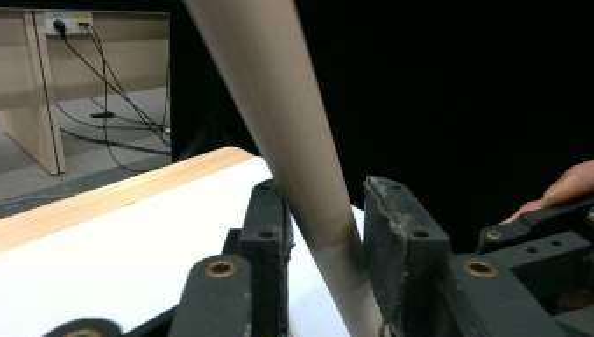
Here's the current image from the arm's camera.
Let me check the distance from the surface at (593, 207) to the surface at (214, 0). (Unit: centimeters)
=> approx. 16.2 cm
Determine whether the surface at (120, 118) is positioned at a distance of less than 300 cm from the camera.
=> yep
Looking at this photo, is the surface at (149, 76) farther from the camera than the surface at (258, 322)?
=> yep
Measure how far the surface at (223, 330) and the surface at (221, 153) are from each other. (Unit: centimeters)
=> approx. 63.5 cm
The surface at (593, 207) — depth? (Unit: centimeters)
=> approx. 14.8 cm
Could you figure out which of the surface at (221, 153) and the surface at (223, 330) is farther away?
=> the surface at (221, 153)
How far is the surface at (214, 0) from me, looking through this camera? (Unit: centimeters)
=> approx. 6.2 cm
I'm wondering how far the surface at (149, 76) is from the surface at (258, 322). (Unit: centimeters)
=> approx. 184.8 cm
